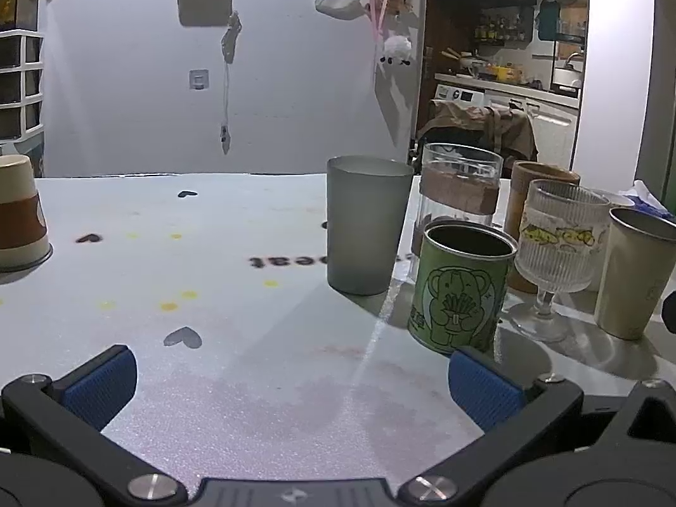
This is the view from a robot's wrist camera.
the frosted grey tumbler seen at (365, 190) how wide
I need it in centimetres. 6.4 centimetres
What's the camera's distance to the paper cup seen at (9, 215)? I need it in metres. 0.399 metres
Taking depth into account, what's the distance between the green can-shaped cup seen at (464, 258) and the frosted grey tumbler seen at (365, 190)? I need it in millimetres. 104 millimetres
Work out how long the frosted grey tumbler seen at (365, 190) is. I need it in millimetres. 125 millimetres
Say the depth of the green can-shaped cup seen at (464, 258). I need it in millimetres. 304 millimetres
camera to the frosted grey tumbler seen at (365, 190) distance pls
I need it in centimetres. 37.3 centimetres
